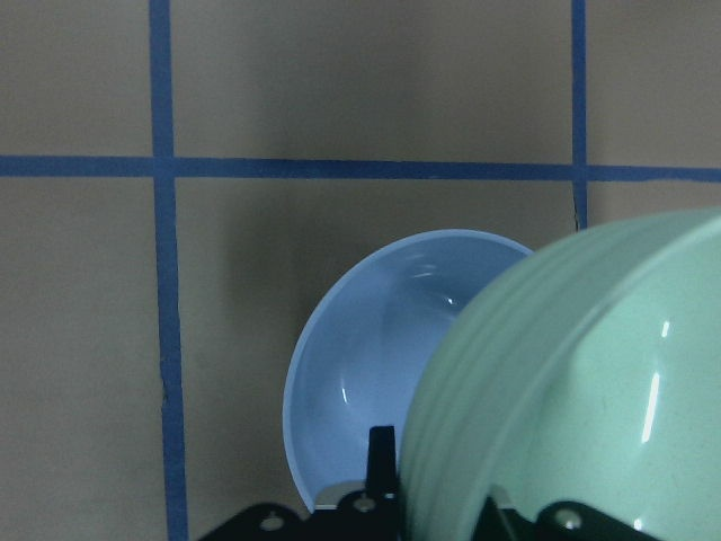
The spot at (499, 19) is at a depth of 11.8 in.
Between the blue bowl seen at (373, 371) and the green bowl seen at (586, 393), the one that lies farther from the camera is the blue bowl.
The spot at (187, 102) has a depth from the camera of 10.4 in.
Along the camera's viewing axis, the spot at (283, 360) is 11.3 in out.
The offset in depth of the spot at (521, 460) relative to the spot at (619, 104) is -6.0 in.
